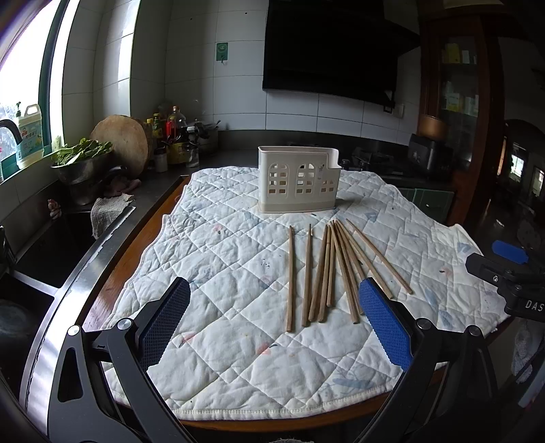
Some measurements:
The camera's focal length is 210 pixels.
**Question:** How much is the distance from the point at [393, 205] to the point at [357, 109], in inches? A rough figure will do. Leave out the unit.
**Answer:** 38

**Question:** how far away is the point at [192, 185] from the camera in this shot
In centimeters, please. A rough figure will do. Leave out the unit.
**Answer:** 60

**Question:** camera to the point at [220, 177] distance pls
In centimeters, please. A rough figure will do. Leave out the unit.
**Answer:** 69

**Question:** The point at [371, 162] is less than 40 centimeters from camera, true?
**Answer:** no

